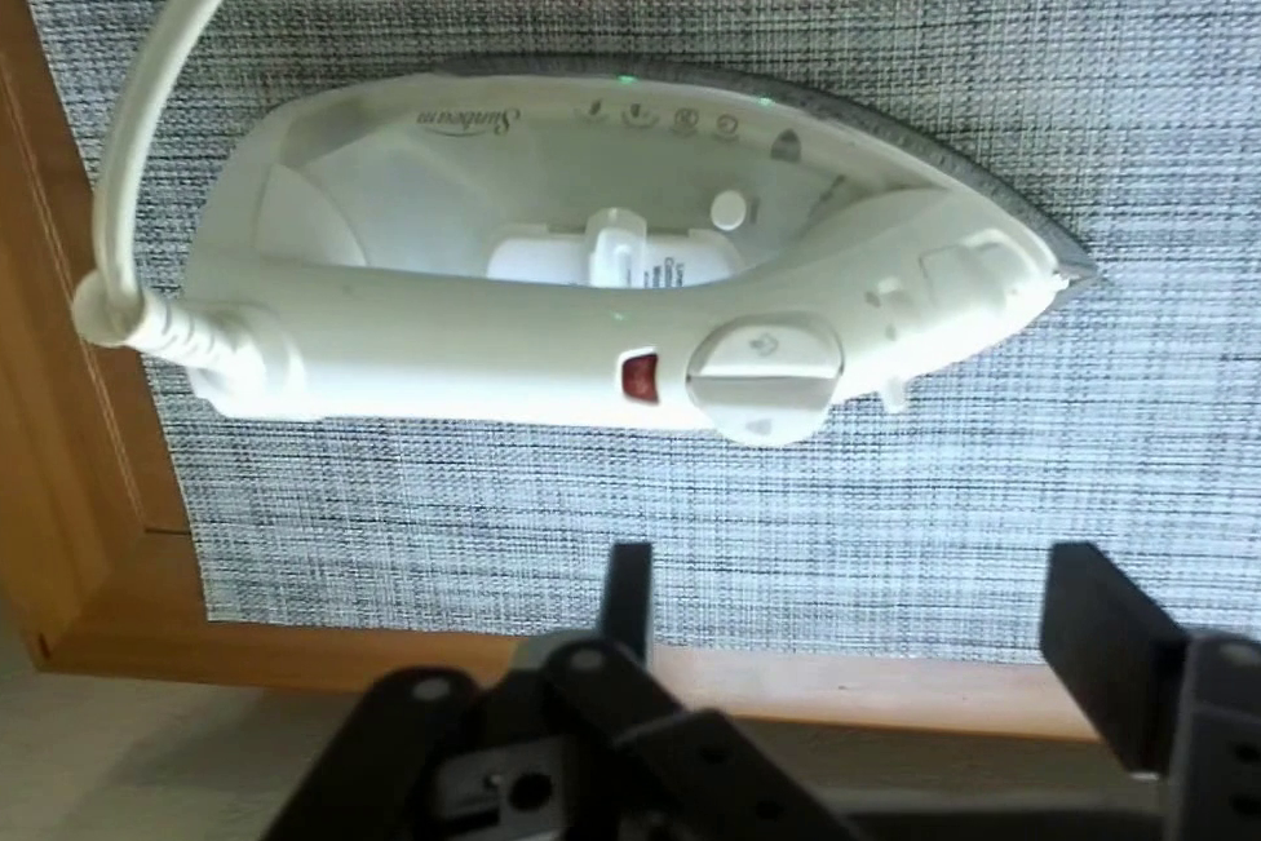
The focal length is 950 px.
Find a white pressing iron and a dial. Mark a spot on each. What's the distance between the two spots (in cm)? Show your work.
White pressing iron: pixel (492, 341), depth: about 20.9 cm
Dial: pixel (764, 381), depth: about 20.3 cm
Offset in the image plane: about 6.0 cm
Depth offset = 20.9 - 20.3 = 0.6 cm
Straight-line distance = sqrt(offset in the image plane^2 + depth offset^2) = sqrt(6.0^2 + 0.6^2) = 6.0 cm
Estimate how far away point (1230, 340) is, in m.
0.308
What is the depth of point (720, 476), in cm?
35.6
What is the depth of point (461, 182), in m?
0.268
